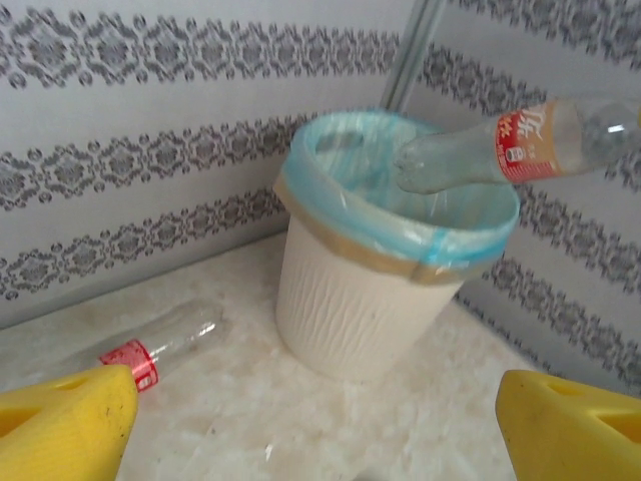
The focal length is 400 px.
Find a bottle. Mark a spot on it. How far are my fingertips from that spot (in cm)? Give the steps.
Where the fingertips would meet: at (317, 387), depth ≈ 9.4 cm
Bottle: at (557, 137), depth ≈ 29.4 cm
Ahead = object depth - fingertip depth = 29.4 - 9.4 = 20.0 cm
Right of the fingertips ≈ 18.3 cm
Down from the fingertips ≈ -11.4 cm
Total distance = √(ahead² + right² + down²) = √(20.0² + 18.3² + (-11.4)²) = 29.4 cm
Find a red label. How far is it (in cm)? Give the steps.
Location: (132, 355)
Edges: (119, 347), (142, 391)
Apparent size = √((142 - 119)² + (391 - 347)²) = 50 px
Physical size ≈ 5.7 cm
Distance = focal length · physical size / apparent size = 400 · 5.7 / 50 = 45.6 cm
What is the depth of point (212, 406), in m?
0.49
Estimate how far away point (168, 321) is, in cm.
56.3
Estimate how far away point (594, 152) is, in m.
0.28
